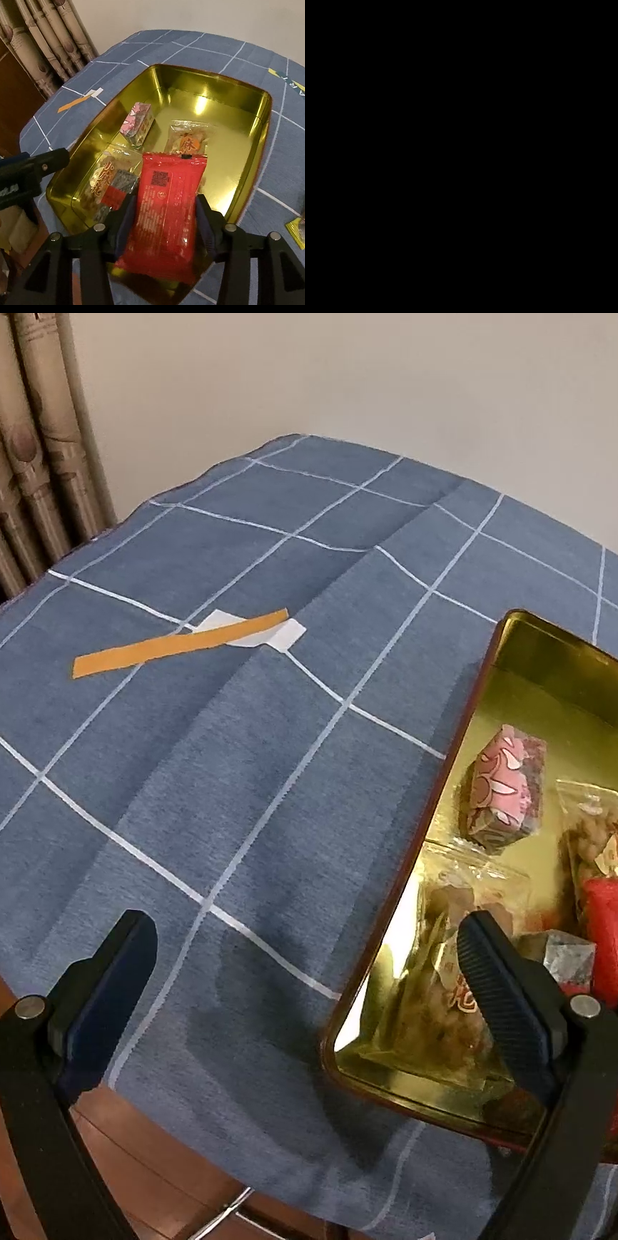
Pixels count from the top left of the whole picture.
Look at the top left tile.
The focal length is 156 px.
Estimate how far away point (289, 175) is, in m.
0.141
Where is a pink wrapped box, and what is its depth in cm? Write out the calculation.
Location: (139, 122)
Edge pixels: (126, 117), (149, 129)
Span in the image = sqrt((149 - 126)**2 + (129 - 117)**2) = 26 px
Physical span ~ 3.2 cm
Depth = focal length * physical span / span in the image = 156 * 3.2 / 26 = 19.2 cm
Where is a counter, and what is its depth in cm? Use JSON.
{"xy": [282, 158], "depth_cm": 15.2}
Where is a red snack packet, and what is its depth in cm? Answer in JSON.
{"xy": [167, 204], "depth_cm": 10.6}
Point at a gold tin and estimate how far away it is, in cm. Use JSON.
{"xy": [256, 102], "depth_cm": 16.4}
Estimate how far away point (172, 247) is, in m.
0.090
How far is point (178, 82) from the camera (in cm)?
21.5
